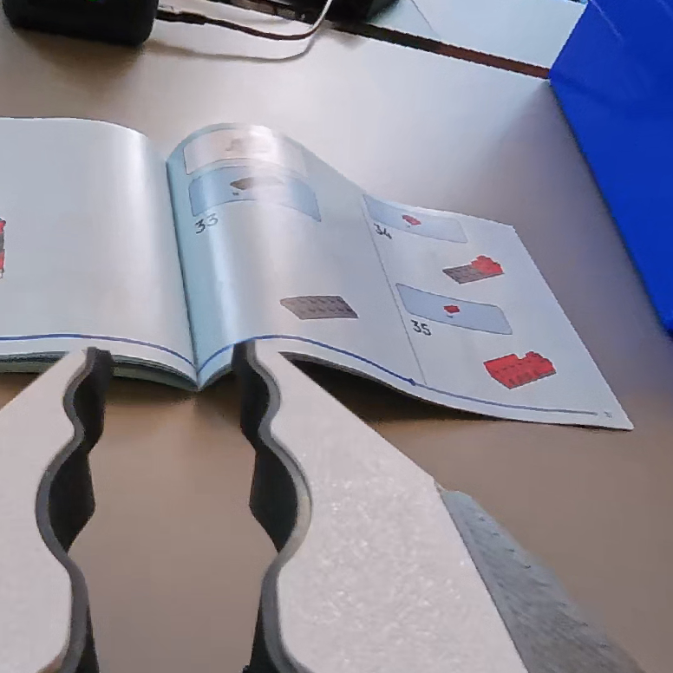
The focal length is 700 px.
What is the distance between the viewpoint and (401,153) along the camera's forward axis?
1.322 ft

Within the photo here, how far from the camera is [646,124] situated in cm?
43.8

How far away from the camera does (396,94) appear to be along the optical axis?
0.450m

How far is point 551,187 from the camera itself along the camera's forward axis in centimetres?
44.3

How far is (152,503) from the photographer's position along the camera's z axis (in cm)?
18.9

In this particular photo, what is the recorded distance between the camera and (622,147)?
1.488 feet

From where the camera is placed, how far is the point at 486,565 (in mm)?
86
